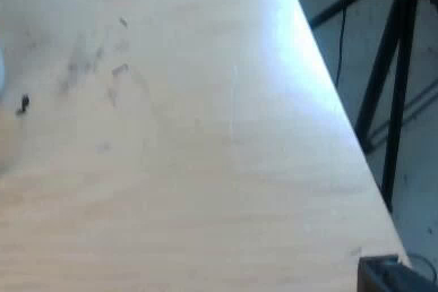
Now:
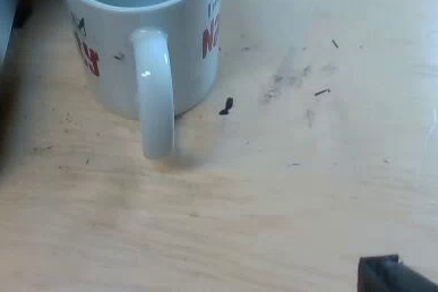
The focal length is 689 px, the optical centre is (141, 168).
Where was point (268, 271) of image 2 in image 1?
[99, 262]
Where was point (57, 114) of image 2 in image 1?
out of view
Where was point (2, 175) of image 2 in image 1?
out of view
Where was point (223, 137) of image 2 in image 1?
[25, 137]
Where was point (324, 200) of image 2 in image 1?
[143, 175]
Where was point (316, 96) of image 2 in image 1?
[114, 75]
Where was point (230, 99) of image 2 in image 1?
[25, 97]
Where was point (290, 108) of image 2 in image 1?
[90, 92]
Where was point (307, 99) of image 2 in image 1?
[105, 79]
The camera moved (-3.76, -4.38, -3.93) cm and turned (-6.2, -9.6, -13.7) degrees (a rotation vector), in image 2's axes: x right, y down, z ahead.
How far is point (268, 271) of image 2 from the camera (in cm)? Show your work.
In image 1: (99, 262)
Lens distortion: small
Corrected for the turn = (99, 262) rotated by (6.2, 9.6, 13.7) degrees = (202, 189)
Disparity in y = 189 - 271 = -82 px
Pixels from centre = 189 - 168 = 21 px
Depth = (focal length · move down - pixels from centre · move ahead) / disparity = (689 · (-4.38) - 21 · (-3.93)) / (-82) = (-3017.82 - (-82.53)) / (-82) = -2935.29 / (-82) = 35.8 cm
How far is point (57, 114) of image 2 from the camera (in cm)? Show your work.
In image 1: out of view, so can't triangulate
Depth by eye ≈ 41.4 cm
